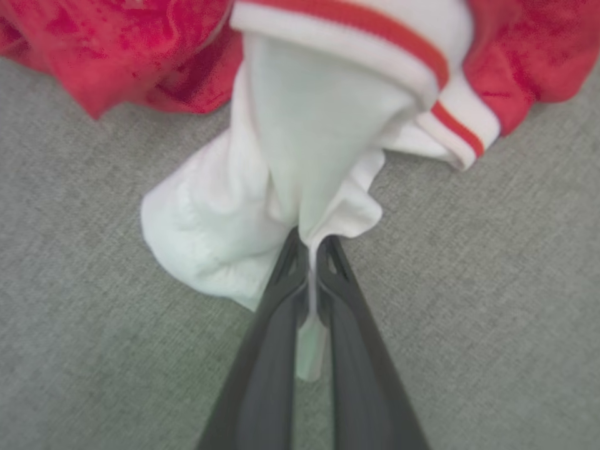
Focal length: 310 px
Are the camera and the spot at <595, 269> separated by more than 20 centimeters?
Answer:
nope
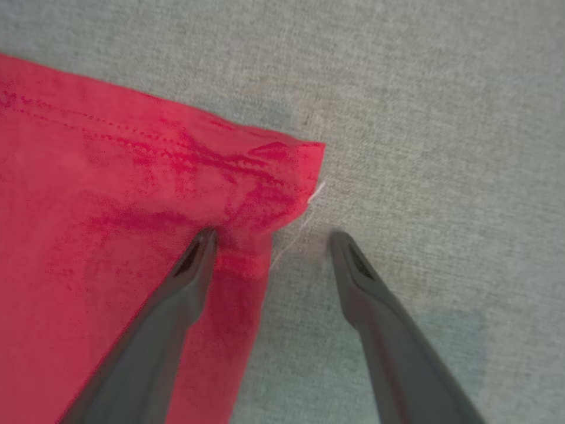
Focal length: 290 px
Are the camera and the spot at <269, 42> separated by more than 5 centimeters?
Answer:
yep
